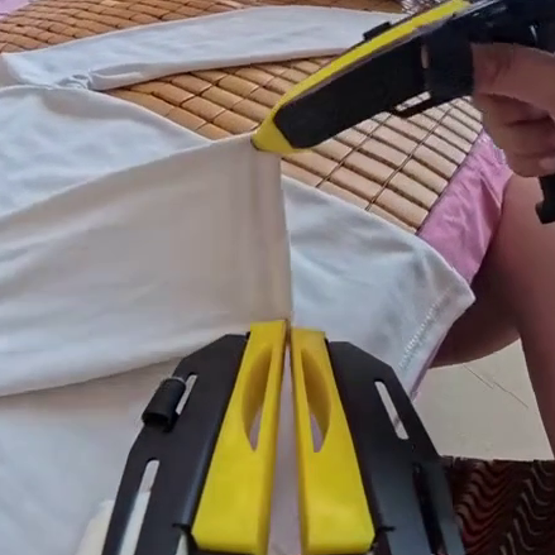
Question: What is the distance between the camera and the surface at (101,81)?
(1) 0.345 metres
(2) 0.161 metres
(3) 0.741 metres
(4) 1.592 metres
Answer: 1

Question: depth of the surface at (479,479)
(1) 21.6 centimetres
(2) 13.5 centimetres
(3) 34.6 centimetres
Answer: 3

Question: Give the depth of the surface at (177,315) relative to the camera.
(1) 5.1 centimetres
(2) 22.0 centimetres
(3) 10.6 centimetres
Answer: 2

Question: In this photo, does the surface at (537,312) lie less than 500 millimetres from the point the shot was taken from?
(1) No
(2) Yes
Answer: 2

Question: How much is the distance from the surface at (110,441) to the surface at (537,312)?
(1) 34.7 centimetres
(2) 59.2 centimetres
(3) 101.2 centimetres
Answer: 1

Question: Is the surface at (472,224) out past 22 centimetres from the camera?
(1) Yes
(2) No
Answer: 1

